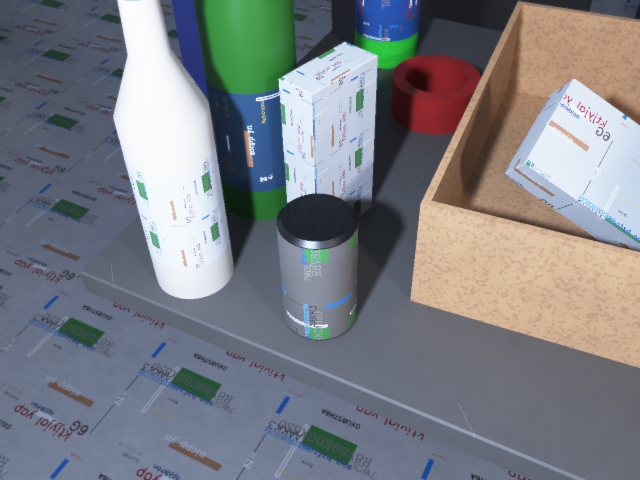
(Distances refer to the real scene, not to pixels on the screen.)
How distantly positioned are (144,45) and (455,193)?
0.343 metres

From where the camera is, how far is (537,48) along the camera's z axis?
0.850 m

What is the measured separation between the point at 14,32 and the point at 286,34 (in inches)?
86.53

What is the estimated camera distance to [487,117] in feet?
2.570

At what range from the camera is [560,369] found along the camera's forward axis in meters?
0.589

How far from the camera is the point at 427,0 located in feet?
6.187

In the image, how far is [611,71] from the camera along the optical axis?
2.731 ft

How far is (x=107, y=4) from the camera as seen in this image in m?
2.600

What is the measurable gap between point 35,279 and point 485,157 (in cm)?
116.2

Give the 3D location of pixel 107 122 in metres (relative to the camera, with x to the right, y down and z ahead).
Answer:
(-0.626, -0.346, 2.030)

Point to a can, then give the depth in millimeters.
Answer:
(318, 265), 545 millimeters

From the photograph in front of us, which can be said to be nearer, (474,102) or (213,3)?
(213,3)

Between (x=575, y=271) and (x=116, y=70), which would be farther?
(x=116, y=70)

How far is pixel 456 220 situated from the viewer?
0.562m

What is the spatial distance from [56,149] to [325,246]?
1612mm

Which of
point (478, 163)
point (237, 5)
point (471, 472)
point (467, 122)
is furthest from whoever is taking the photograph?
point (471, 472)

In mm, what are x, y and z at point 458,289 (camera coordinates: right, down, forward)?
(123, 44, 613)

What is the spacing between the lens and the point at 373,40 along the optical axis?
3.053 feet
